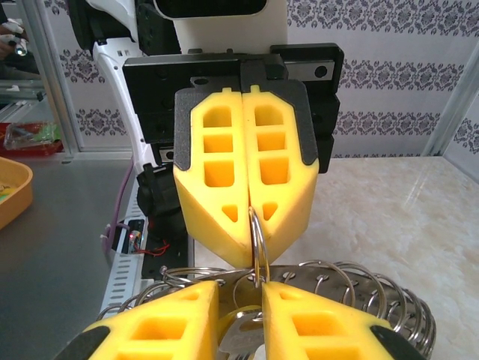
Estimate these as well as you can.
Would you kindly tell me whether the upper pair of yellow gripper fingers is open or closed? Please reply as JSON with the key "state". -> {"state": "closed"}
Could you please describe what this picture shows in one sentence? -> Two pairs of yellow gripper fingers face each other near a cluster of silvery metal rings, with a black and white robot and a patterned wall behind.
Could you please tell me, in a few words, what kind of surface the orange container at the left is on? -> On a grey surface
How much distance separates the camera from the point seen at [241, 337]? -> 11.7cm
